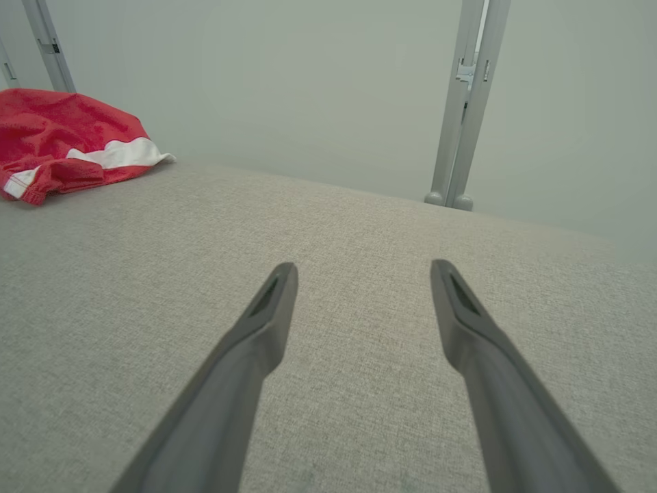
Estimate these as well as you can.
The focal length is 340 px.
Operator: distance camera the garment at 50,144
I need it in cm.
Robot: 42.7
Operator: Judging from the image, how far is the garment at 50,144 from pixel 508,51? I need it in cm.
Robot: 68.8
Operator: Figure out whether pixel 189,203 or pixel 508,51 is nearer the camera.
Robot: pixel 189,203
